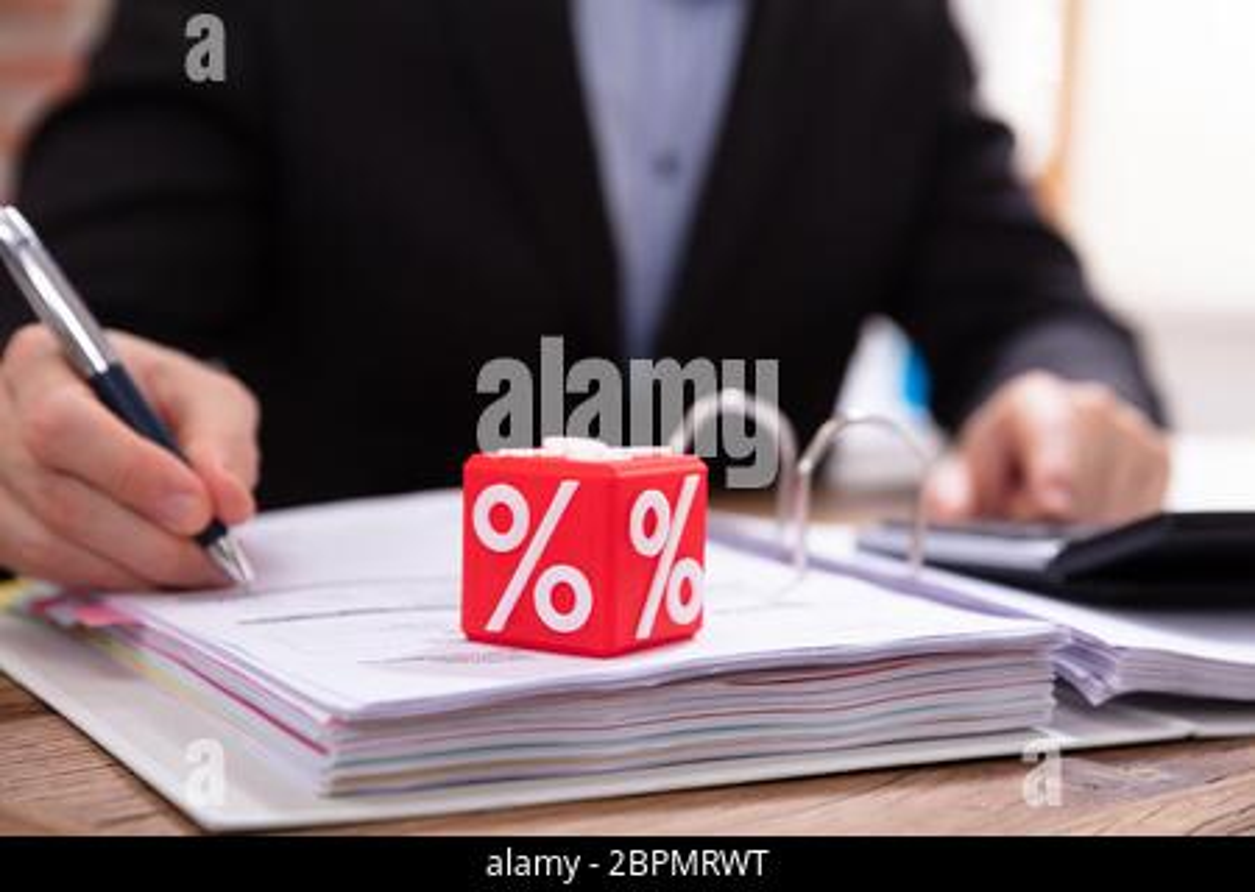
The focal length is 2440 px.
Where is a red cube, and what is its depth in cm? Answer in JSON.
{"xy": [584, 547], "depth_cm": 64.0}
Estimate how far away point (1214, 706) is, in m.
0.713
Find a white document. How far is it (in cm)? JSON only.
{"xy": [539, 712], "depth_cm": 62.0}
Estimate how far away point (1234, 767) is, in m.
0.664
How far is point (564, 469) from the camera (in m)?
0.641
